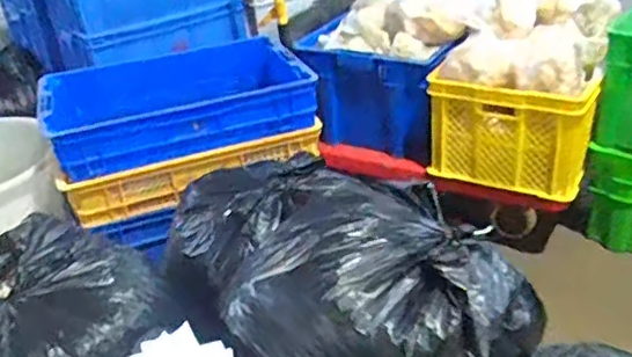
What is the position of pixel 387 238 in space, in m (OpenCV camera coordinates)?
(0.101, 0.085, 0.926)

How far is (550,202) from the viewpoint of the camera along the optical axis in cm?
174.6

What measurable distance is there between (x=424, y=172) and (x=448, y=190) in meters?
0.088

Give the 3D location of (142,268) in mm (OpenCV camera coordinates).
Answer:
(-310, 161, 1167)

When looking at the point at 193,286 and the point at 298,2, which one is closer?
the point at 193,286

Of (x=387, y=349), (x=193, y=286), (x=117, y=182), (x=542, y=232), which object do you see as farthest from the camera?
(x=542, y=232)

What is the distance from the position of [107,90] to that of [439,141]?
2.996 feet

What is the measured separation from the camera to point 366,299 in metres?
0.871

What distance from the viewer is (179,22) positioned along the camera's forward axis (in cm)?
225.3

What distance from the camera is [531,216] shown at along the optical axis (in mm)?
1825

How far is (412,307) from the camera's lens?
34.54 inches

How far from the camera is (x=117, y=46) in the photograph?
2157mm

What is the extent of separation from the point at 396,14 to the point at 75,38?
104.2cm

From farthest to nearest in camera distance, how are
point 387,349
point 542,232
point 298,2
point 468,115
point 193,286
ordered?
1. point 298,2
2. point 542,232
3. point 468,115
4. point 193,286
5. point 387,349

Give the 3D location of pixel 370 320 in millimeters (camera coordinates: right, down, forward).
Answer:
(73, 187, 861)

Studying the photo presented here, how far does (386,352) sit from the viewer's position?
33.59 inches

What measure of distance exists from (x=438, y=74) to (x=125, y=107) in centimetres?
83.5

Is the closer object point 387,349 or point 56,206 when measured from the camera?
point 387,349

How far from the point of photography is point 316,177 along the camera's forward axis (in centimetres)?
132.2

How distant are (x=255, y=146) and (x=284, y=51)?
29.9 centimetres

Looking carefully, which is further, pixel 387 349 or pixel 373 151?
pixel 373 151

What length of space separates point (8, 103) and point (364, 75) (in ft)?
4.422

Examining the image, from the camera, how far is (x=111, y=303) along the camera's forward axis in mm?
1056
